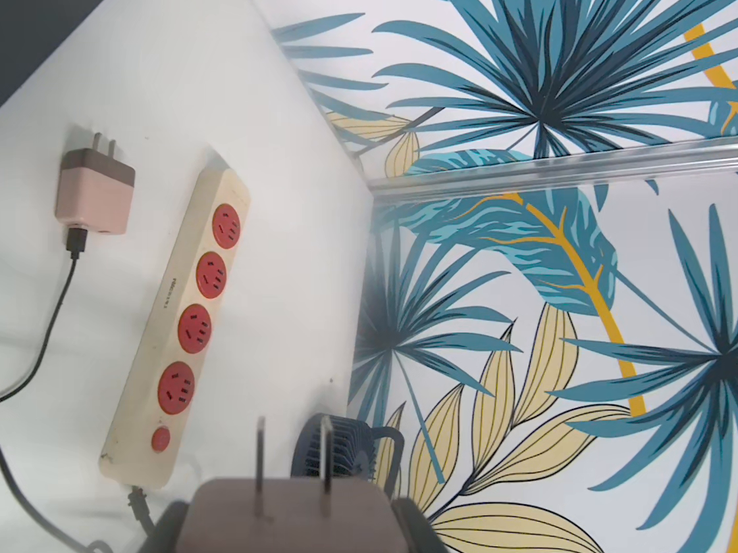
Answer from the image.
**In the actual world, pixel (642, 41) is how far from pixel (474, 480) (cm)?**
about 54.0 cm

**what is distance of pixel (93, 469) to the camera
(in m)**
about 0.280 m

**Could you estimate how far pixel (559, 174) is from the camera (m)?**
about 0.751 m

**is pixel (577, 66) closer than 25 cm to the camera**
no

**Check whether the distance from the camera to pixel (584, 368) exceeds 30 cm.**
yes

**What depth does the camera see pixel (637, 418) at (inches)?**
about 24.5 in

